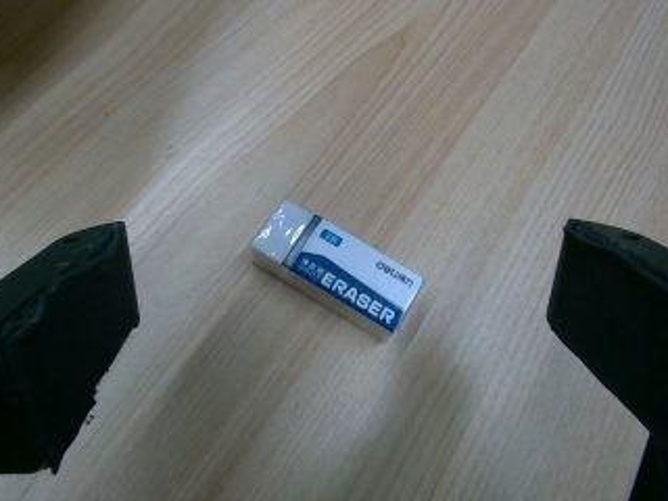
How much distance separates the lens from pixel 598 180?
0.151 metres

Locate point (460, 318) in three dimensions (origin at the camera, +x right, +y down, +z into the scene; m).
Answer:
(0.034, 0.019, 0.126)

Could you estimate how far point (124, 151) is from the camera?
5.19 inches

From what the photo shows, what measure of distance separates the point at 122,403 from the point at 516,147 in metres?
0.140

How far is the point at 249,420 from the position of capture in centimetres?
10.8

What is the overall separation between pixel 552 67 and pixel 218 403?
16.2 centimetres

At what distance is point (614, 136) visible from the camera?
16.0cm

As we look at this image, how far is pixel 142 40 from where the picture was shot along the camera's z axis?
149 millimetres

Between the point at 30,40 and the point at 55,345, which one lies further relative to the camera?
the point at 30,40

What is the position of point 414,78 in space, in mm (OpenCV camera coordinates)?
(28, -60, 158)

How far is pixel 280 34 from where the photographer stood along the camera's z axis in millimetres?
158

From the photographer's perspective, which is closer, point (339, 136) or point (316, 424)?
point (316, 424)

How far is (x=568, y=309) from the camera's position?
0.089m

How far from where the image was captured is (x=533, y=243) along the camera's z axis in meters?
0.139

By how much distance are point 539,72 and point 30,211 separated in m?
0.175

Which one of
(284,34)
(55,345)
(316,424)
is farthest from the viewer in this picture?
(284,34)

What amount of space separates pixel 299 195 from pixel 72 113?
0.075 meters

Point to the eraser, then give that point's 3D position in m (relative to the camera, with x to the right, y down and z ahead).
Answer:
(337, 282), at (0.001, 0.008, 0.113)
